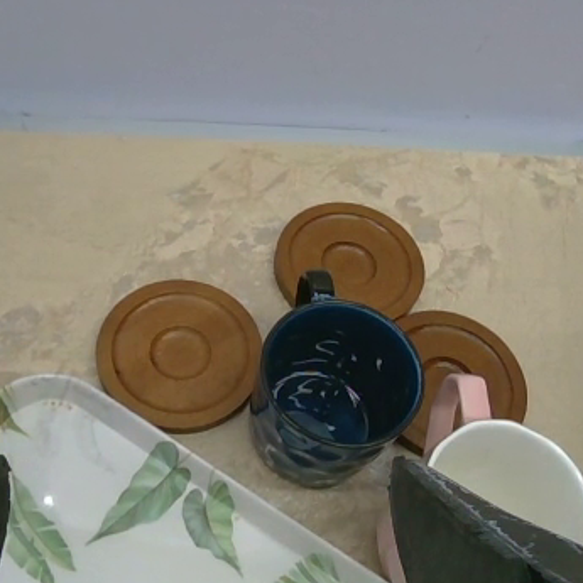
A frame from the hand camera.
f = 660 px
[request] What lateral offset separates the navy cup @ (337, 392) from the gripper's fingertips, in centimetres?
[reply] Right 7.4 centimetres.
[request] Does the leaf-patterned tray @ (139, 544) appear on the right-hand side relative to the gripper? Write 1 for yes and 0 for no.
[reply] 0
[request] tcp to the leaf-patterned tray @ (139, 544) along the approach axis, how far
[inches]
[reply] 3.7 inches.
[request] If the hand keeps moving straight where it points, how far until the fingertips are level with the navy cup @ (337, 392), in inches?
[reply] 7.1 inches.
